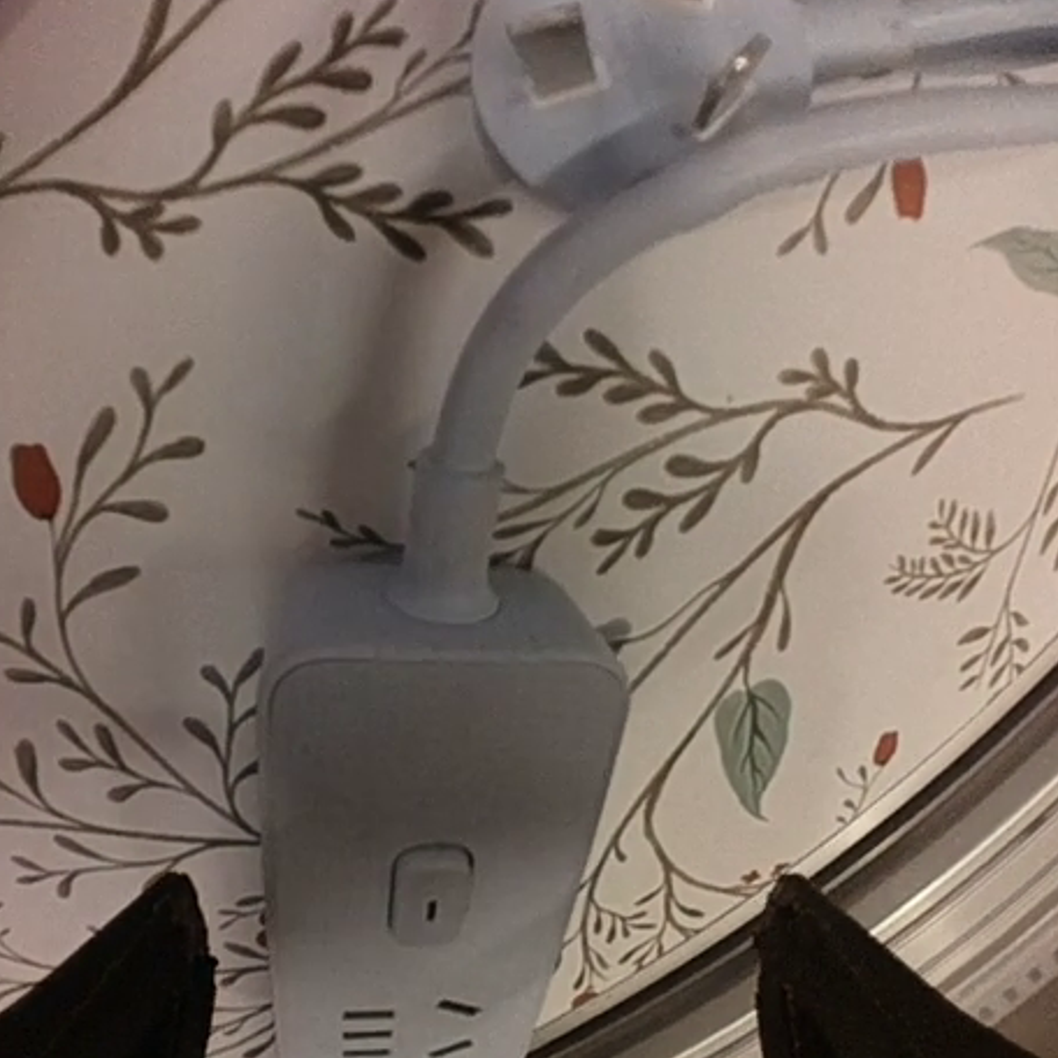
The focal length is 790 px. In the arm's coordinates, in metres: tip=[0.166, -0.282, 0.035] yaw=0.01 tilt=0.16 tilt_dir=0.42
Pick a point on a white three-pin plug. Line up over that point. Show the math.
White three-pin plug: at (639, 80)
Where the gripper would land: (475, 892)
Error right in the picture ≈ 0.020 m
Error up in the picture ≈ 0.100 m
Picture right, in the arm's axes = (cos(yaw), sin(yaw)) = (cos(0.01), sin(0.01)) = (1.000, 0.010)
Picture up, in the arm's axes = (-sin(yaw), cos(yaw)) = (-0.010, 1.000)
Move = error right * picture right + error up * picture up = 0.020 * (1.000, 0.010) + 0.100 * (-0.010, 1.000) = (0.019, 0.100) m
Target = tip + move = (0.166, -0.282) + (0.019, 0.100) = (0.185, -0.182) m
Distance to move = sqrt(0.019^2 + 0.100^2) = 0.102 m
Lined up before moving (within 0.02 m)? 0.102 >= 0.02, so no
